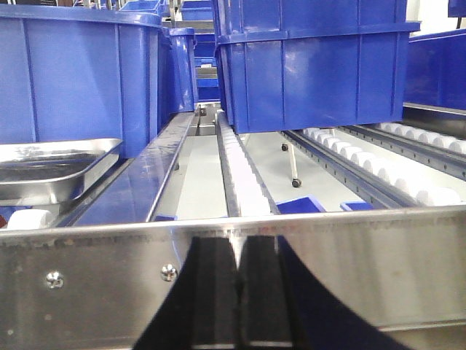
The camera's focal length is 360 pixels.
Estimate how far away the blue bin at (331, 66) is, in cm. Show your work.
Actual size ~ 33.5 cm
Edge pixels: (222, 66), (405, 66)
Apparent size = 405 - 222 = 183 px
Depth = focal length * actual size / apparent size = 360 * 33.5 / 183 = 65.9 cm
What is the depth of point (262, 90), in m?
0.656
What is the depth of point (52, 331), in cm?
18.8
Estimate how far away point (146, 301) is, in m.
0.191
